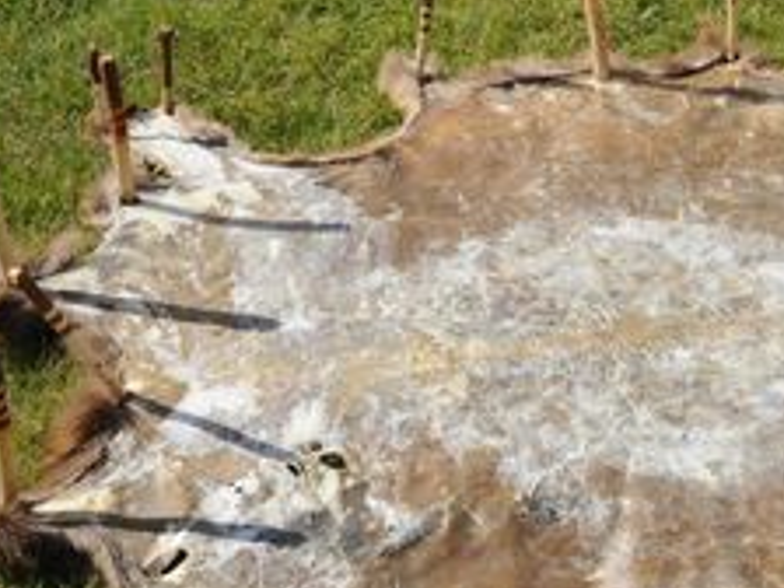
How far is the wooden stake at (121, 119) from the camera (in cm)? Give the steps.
Endpoints: (104, 53), (130, 202)
True span ≈ 36.6 cm
Span in pixels = √((130 - 104)² + (202 - 53)²) = 151 px
Focal length ≈ 1690 px
Depth = focal length × true span / span in pixels = 1690 × 36.6 / 151 = 409.6 cm
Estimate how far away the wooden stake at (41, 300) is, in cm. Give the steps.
Endpoints: (10, 266), (68, 334)
True span ≈ 20.3 cm
Span in pixels = √((68 - 10)² + (334 - 266)²) = 89 px
Depth = focal length × true span / span in pixels = 1690 × 20.3 / 89 = 385.5 cm
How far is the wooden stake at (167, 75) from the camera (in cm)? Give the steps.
Endpoints: (166, 24), (166, 114)
True span ≈ 23.4 cm
Span in pixels = 114 - 24 = 90 px
Depth = focal length × true span / span in pixels = 1690 × 23.4 / 90 = 439.4 cm
